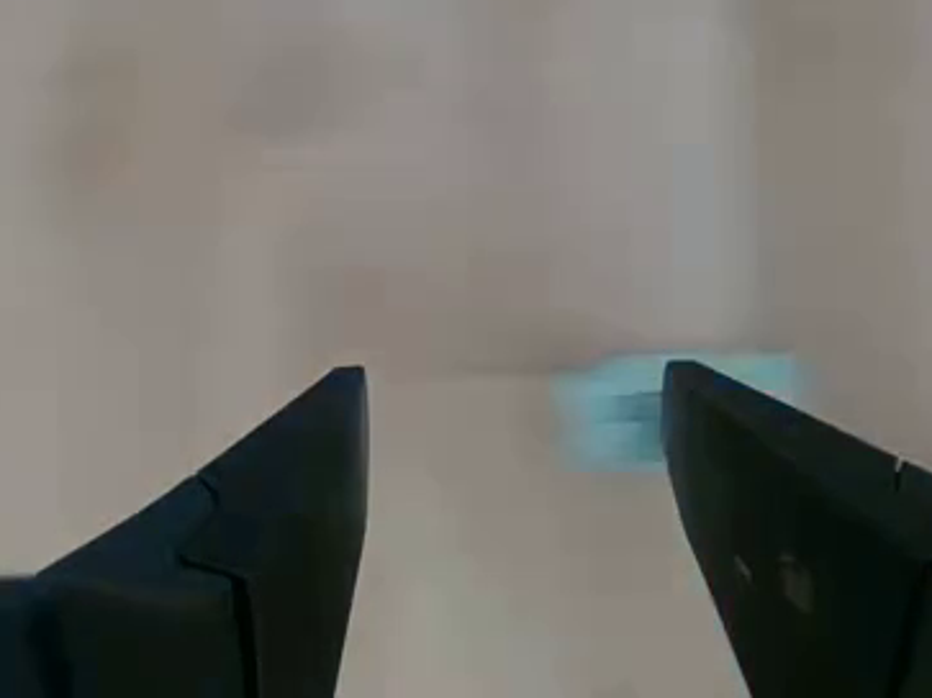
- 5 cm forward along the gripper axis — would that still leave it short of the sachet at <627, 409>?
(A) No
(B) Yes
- B
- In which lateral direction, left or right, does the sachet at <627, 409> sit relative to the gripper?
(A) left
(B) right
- B
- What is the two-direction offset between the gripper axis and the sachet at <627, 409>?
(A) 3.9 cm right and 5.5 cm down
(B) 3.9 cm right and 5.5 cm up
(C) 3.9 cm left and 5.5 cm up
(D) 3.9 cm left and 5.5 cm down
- A
